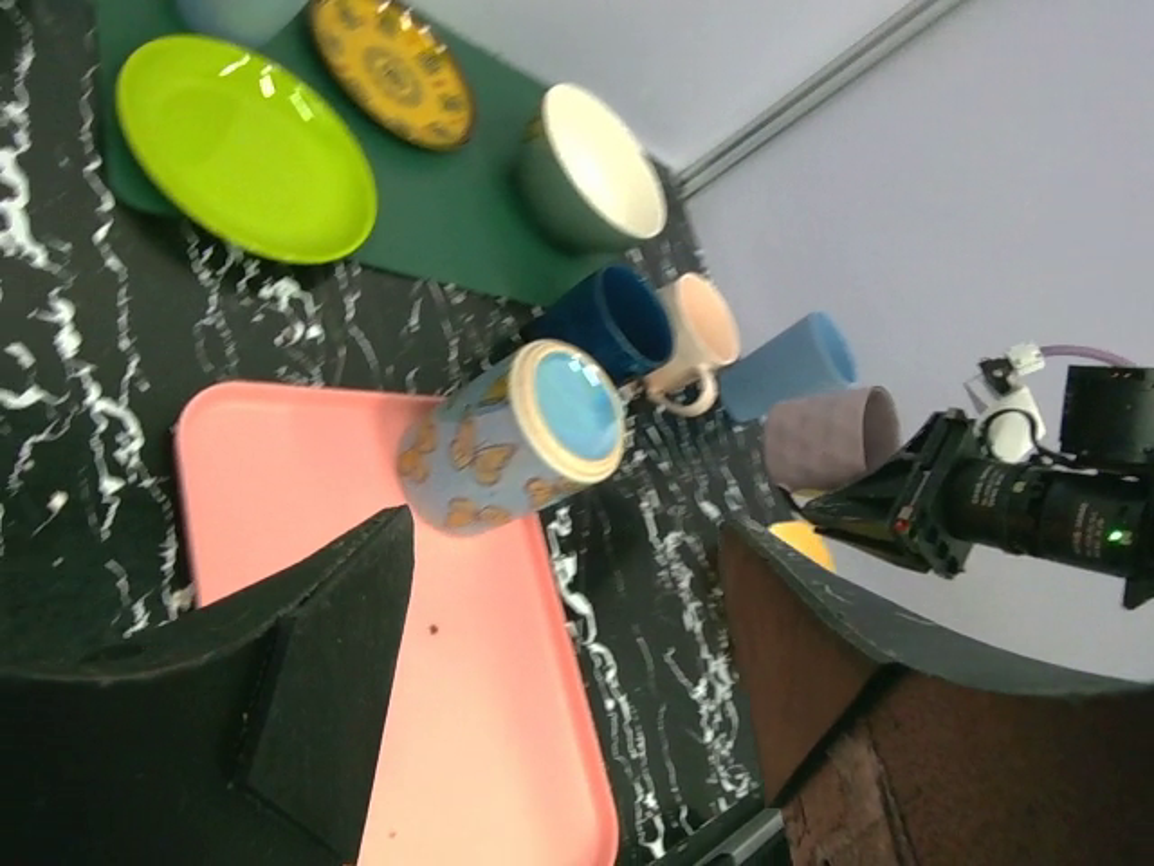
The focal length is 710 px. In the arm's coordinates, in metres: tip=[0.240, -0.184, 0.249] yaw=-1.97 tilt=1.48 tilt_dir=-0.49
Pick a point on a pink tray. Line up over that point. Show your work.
Pink tray: at (491, 771)
Going straight down, the gripper lands at: (168, 704)
Error right in the picture ~ 0.173 m
Error up in the picture ~ -0.007 m
Picture right, in the arm's axes = (cos(yaw), sin(yaw)) = (cos(-1.97), sin(-1.97)) = (-0.389, -0.921)
Picture up, in the arm's axes = (-sin(yaw), cos(yaw)) = (0.921, -0.389)
Move = error right * picture right + error up * picture up = 0.173 * (-0.389, -0.921) + (-0.007) * (0.921, -0.389) = (-0.074, -0.157) m
Goal = tip + move = (0.240, -0.184) + (-0.074, -0.157) = (0.166, -0.341) m
Length of the move = sqrt((-0.074)**2 + (-0.157)**2) = 0.174 m
Lined up already (within 0.02 m)? 0.174 >= 0.02, so no
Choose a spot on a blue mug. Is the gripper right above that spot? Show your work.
Blue mug: at (590, 325)
Going straight down, the gripper lands at: (168, 704)
Error right in the picture ~ 0.182 m
Error up in the picture ~ 0.285 m
Picture right, in the arm's axes = (cos(yaw), sin(yaw)) = (cos(-1.97), sin(-1.97)) = (-0.389, -0.921)
Picture up, in the arm's axes = (-sin(yaw), cos(yaw)) = (0.921, -0.389)
Move = error right * picture right + error up * picture up = 0.182 * (-0.389, -0.921) + 0.285 * (0.921, -0.389) = (0.192, -0.278) m
Goal = tip + move = (0.240, -0.184) + (0.192, -0.278) = (0.432, -0.462) m
Length of the move = sqrt(0.192**2 + (-0.278)**2) = 0.338 m
Lined up (within 0.02 m)? 0.338 >= 0.02, so no
